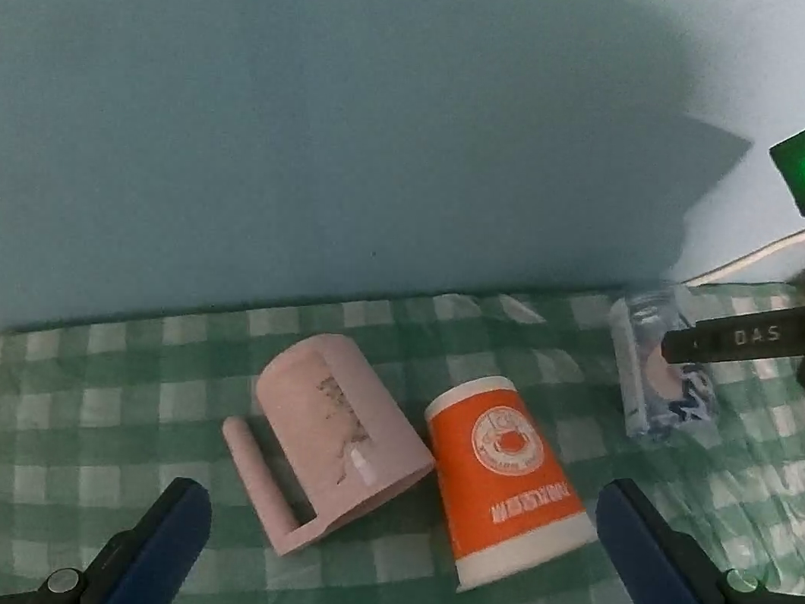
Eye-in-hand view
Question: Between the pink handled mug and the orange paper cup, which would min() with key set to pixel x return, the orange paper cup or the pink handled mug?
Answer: the pink handled mug

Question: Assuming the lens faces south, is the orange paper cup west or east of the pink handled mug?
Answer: west

